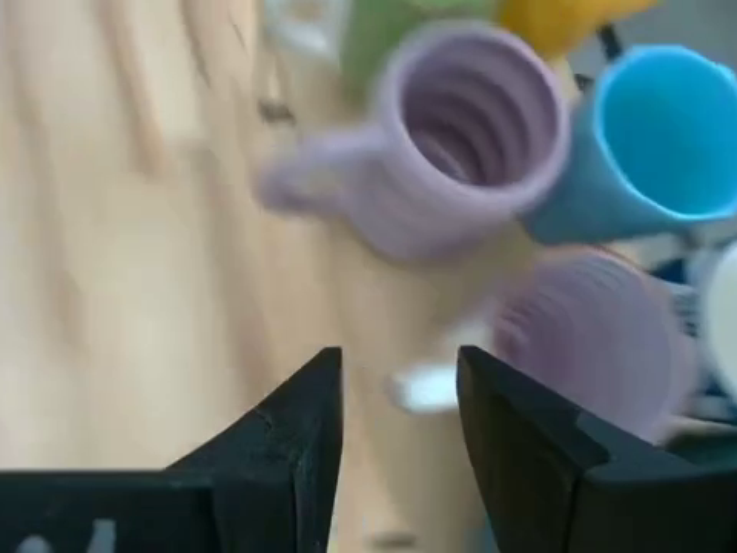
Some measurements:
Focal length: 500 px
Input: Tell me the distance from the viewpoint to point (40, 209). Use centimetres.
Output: 27.0 cm
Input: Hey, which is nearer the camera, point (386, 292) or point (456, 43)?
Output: point (456, 43)
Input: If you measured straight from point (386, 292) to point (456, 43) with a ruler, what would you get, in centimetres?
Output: 13.4 cm
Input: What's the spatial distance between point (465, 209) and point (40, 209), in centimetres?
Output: 23.1 cm
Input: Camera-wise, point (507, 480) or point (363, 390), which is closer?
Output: point (507, 480)
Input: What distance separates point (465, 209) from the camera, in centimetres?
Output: 20.6 cm
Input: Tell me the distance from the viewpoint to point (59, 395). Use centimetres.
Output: 25.2 cm
